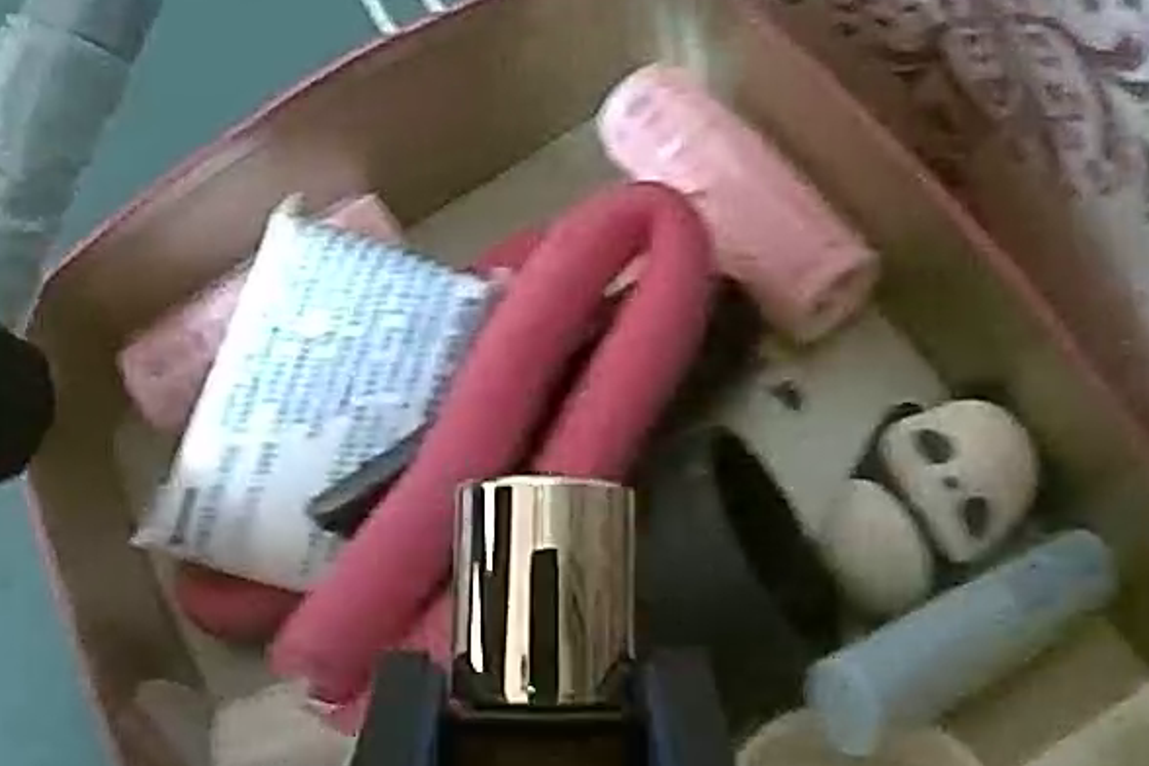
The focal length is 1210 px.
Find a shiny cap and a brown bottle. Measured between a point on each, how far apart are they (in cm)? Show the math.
Shiny cap: at (542, 552), depth: about 11.4 cm
Brown bottle: at (542, 755), depth: about 10.7 cm
Gap across the image: about 1.8 cm
Depth gap = 11.4 - 10.7 = 0.7 cm
Distance = sqrt(gap across the image^2 + depth gap^2) = sqrt(1.8^2 + 0.7^2) = 1.9 cm
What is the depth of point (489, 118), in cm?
28.7
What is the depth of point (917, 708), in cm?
19.4
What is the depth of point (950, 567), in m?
0.223
